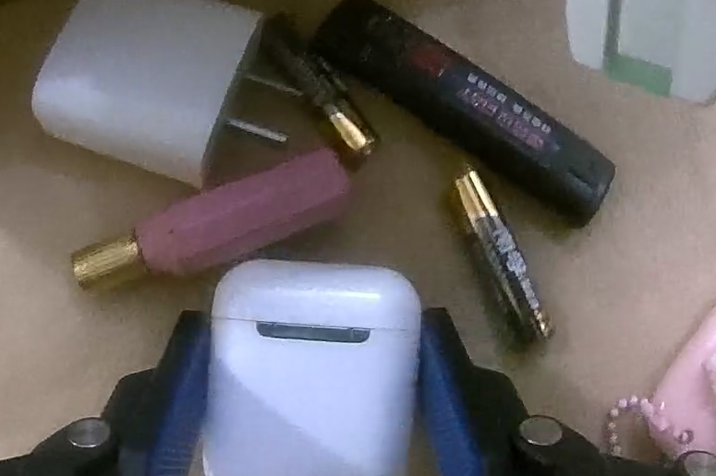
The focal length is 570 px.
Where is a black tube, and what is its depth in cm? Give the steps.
Location: (467, 111)
Edges: (445, 138), (488, 73)
Apparent span = sqrt((488 - 445)^2 + (138 - 73)^2) = 78 px
Physical span: about 1.9 cm
Distance = focal length * physical span / apparent span = 570 * 1.9 / 78 = 13.9 cm
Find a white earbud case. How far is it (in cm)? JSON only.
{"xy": [310, 406], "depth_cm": 10.0}
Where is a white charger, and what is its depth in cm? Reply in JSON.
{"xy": [144, 78], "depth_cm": 11.9}
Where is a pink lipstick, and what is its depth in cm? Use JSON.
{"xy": [227, 226], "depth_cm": 11.9}
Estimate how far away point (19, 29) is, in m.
0.142
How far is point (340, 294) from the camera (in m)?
0.106
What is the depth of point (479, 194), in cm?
13.0
